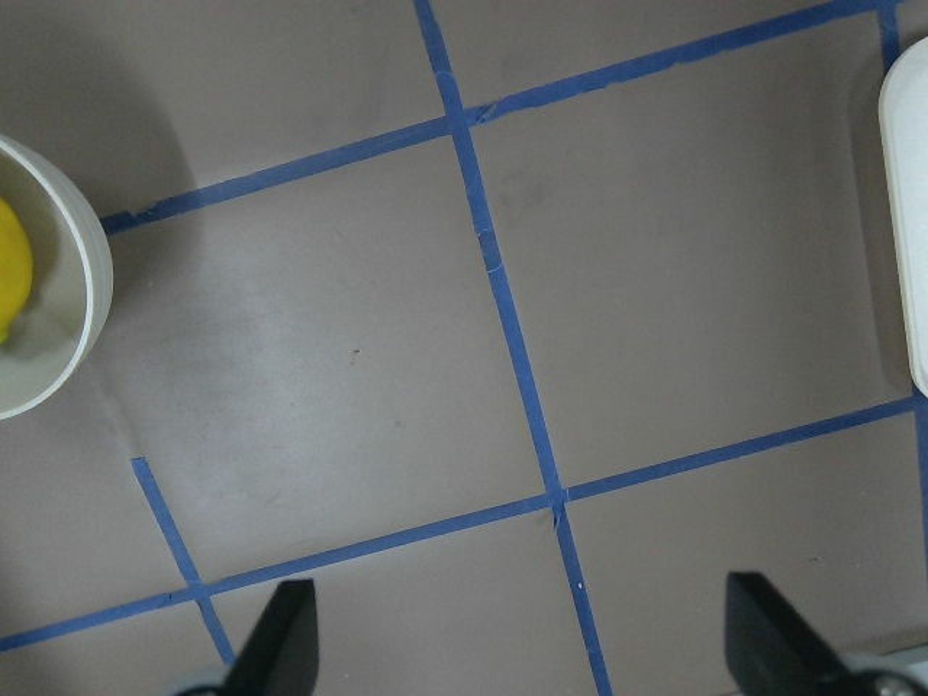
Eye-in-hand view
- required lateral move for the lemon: left
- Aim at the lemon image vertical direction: up
